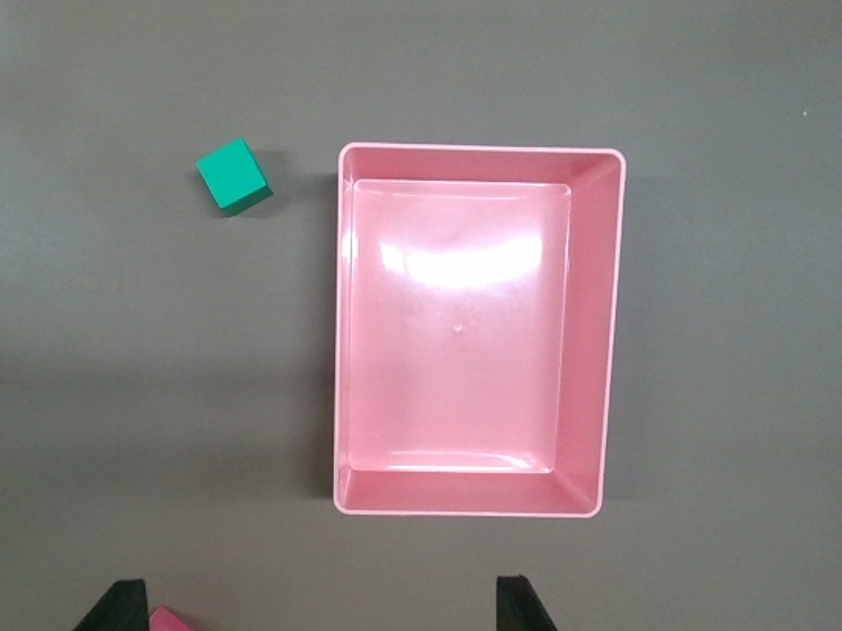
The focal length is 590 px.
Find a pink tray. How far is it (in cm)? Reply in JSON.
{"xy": [478, 253], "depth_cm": 59.9}
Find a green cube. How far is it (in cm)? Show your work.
Pixel: (230, 169)
Opposite edges: (218, 148), (249, 206)
Span in pixels = √((249 − 218)² + (206 − 148)²) = 66 px
Real span ≈ 5.8 cm
Depth = focal length × real span / span in pixels = 590 × 5.8 / 66 = 51.8 cm
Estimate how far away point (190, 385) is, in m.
0.616
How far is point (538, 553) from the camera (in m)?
0.640
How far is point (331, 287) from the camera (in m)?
0.603
